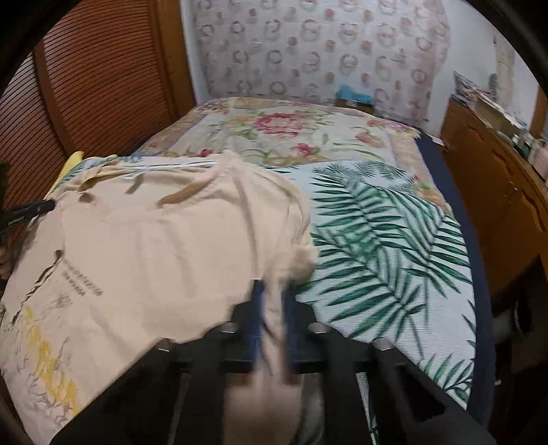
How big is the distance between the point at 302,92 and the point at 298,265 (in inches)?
73.96

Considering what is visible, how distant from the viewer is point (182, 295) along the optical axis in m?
0.124

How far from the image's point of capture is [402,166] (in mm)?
674

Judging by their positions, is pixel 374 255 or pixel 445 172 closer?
pixel 374 255

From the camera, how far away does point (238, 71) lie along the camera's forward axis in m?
1.510

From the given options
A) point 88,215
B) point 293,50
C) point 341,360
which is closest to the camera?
point 341,360

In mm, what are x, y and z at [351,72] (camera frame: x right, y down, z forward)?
(635, -1294, 1262)

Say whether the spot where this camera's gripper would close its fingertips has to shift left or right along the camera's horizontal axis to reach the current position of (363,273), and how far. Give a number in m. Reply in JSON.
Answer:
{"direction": "right", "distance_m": 0.063}

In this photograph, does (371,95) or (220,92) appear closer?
(371,95)

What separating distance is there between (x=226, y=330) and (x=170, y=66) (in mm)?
1385

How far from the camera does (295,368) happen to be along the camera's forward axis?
0.066 m

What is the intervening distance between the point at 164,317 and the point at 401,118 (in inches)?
77.88

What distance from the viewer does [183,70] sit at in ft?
4.041

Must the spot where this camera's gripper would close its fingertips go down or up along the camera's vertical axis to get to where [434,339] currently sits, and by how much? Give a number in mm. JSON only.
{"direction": "down", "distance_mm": 35}

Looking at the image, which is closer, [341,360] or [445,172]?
[341,360]

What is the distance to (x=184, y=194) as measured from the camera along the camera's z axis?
184 millimetres

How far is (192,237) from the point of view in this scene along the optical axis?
0.155 m

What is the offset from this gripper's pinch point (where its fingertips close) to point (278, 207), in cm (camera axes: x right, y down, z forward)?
(0.4, -5.7, 3.6)

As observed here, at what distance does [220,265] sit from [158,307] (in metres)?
0.051

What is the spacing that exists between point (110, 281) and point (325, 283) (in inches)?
6.35

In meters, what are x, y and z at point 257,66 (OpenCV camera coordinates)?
(-0.133, -1.457, 1.435)

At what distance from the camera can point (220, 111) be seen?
103.6 cm

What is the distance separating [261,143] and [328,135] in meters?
0.290

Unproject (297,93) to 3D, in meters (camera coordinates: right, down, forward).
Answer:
(0.214, -1.210, 1.552)

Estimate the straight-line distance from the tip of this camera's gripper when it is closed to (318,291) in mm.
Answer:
29

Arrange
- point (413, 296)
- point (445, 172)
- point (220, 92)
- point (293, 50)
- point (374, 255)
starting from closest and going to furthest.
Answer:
point (413, 296) < point (374, 255) < point (445, 172) < point (293, 50) < point (220, 92)

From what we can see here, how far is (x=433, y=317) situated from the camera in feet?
0.362
